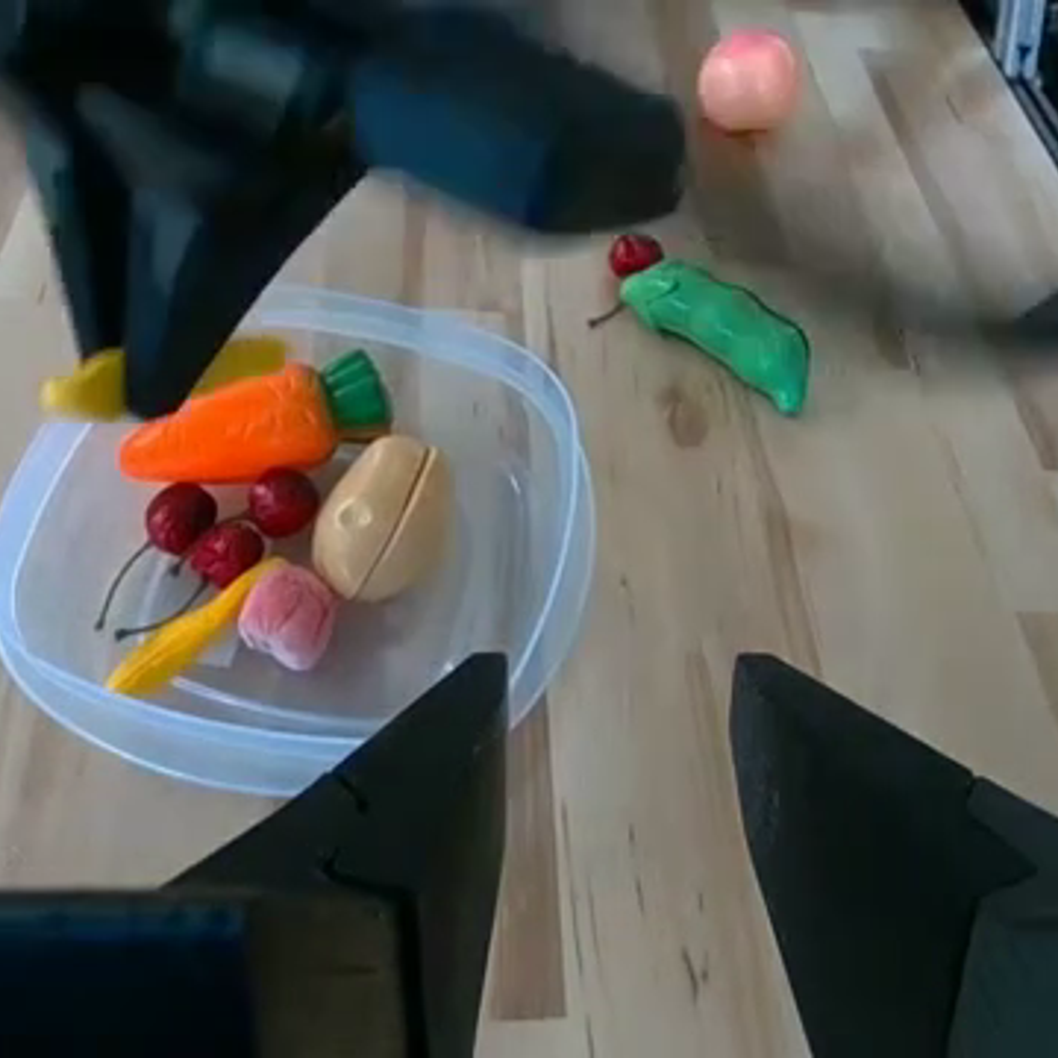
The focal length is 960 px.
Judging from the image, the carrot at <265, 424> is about 9.0 cm long.
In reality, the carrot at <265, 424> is 3.1 cm wide.
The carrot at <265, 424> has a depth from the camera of 31.8 cm.
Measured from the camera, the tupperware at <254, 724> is 29.4 cm away.
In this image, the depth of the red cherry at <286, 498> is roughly 31.7 cm.
